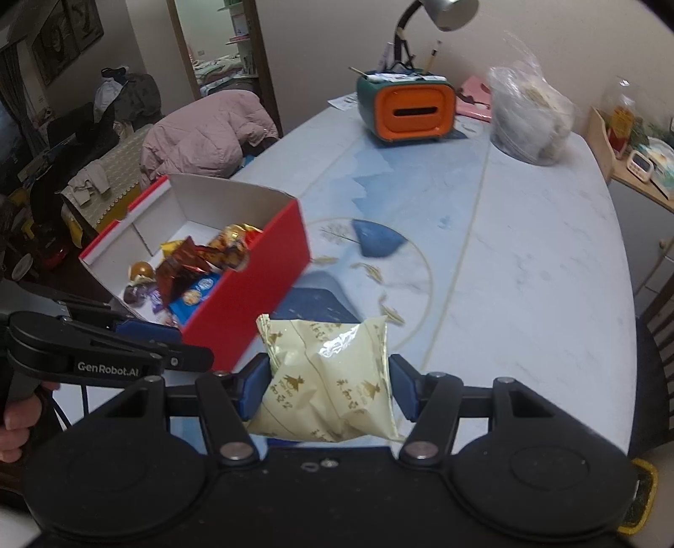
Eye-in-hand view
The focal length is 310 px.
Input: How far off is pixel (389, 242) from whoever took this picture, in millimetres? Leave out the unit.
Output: 446
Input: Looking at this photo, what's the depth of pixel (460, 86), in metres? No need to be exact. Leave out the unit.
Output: 0.83
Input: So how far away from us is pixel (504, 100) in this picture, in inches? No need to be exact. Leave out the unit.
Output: 20
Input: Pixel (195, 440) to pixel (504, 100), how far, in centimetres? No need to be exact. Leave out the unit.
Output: 80
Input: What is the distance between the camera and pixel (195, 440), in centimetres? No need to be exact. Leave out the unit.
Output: 29
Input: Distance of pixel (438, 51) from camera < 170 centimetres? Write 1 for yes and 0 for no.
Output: 1
